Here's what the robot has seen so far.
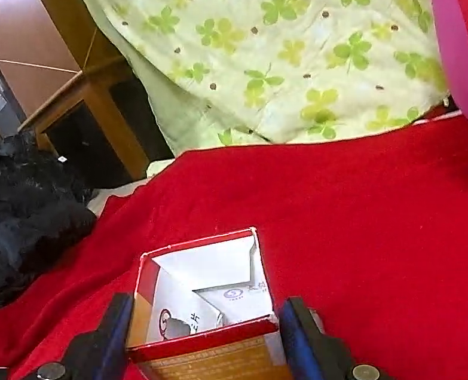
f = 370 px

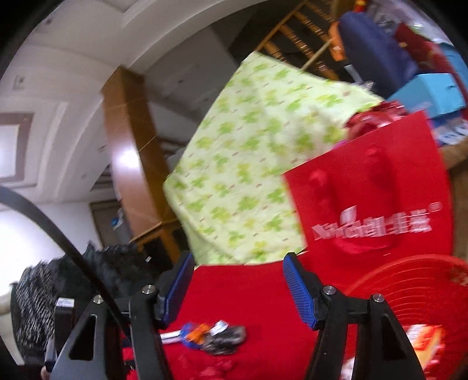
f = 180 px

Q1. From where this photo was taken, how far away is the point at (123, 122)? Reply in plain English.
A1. The point at (123, 122) has a depth from the camera of 123.4 cm.

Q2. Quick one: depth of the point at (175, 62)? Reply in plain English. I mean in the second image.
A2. Seen from the camera, the point at (175, 62) lies at a depth of 184.2 cm.

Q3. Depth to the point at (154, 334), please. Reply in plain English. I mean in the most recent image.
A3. The estimated depth of the point at (154, 334) from the camera is 4.8 cm.

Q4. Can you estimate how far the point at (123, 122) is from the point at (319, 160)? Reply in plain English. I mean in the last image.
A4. The point at (319, 160) and the point at (123, 122) are 162.3 cm apart.

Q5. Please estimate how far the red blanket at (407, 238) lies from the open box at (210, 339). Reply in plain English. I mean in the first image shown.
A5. The estimated distance from the open box at (210, 339) to the red blanket at (407, 238) is 34.1 cm.

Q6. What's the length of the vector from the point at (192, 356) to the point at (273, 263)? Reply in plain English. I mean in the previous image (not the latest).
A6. The 3D distance between the point at (192, 356) and the point at (273, 263) comes to 37.6 cm.

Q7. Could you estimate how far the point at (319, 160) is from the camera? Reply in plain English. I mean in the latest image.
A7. The point at (319, 160) sits 30.4 cm from the camera.

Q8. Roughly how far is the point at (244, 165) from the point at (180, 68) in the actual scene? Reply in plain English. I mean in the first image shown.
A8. The estimated distance from the point at (180, 68) to the point at (244, 165) is 41.1 cm.

